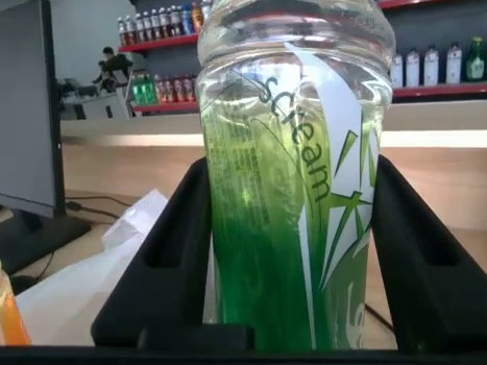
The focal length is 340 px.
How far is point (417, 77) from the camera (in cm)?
173.7
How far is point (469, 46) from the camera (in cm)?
173.2
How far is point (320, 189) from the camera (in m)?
0.10
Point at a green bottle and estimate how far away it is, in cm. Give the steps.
Pixel: (473, 61)
Endpoints: (475, 37), (475, 80)
Span in pixels = 80 - 37 = 43 px
Real span: about 20.8 cm
Distance from the camera = focal length * real span / span in pixels = 340 * 20.8 / 43 = 164.5 cm
